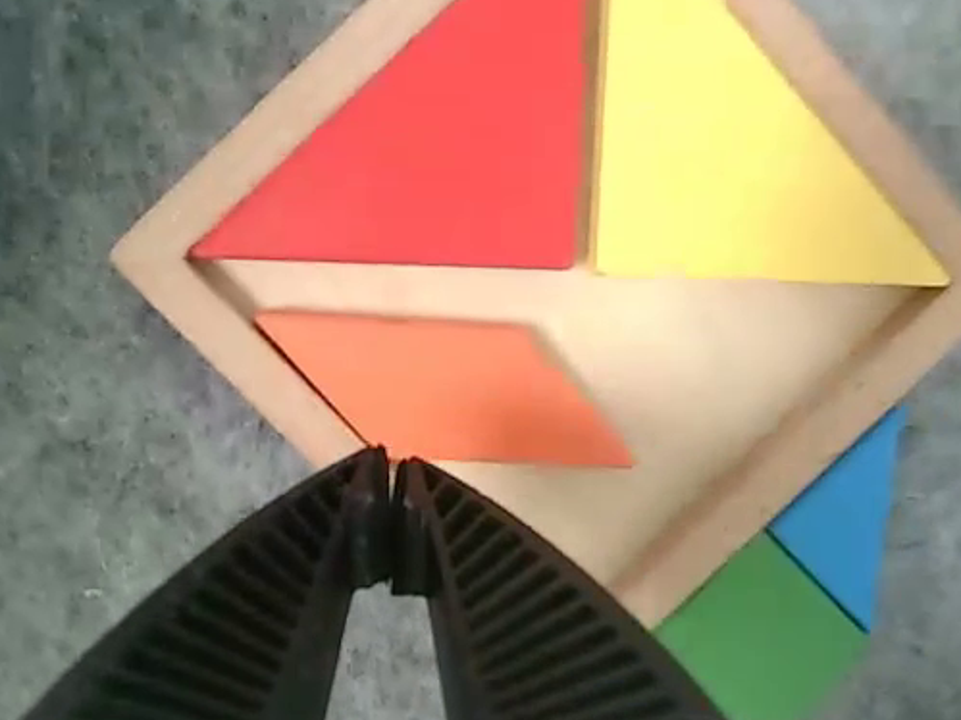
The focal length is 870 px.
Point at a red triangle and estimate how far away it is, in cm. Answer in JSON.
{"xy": [449, 162], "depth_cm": 15.6}
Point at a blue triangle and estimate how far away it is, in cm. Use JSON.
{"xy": [834, 524], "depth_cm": 17.1}
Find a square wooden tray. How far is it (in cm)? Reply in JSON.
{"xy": [767, 378], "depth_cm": 17.3}
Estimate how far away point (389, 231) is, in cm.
15.7
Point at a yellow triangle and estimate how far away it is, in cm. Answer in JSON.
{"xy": [723, 178], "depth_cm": 15.9}
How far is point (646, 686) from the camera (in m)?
0.08
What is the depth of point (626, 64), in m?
0.16
